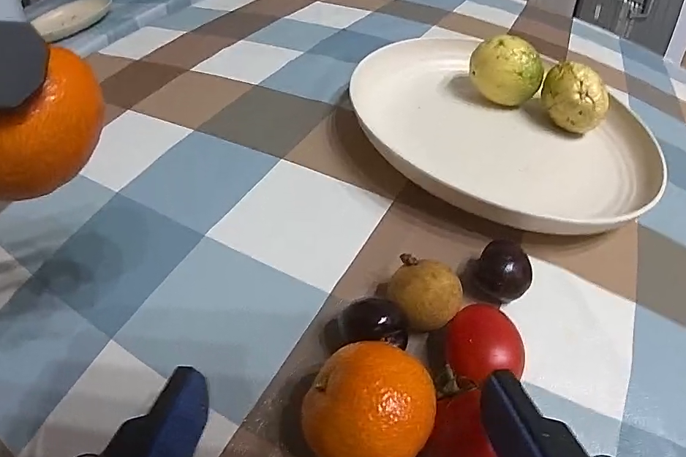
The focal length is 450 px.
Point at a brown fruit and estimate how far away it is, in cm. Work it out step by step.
Position in the image: (429, 291)
Endpoints: (391, 278), (457, 310)
Apparent size = sqrt((457 - 391)^2 + (310 - 278)^2) = 73 px
Physical size: about 2.8 cm
Depth = focal length * physical size / apparent size = 450 * 2.8 / 73 = 17.3 cm
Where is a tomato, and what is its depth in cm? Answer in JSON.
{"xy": [461, 453], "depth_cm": 12.3}
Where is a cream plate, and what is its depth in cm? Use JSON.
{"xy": [506, 166], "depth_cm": 24.9}
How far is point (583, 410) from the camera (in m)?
0.156
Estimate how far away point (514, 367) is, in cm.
14.8
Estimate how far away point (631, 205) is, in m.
0.220
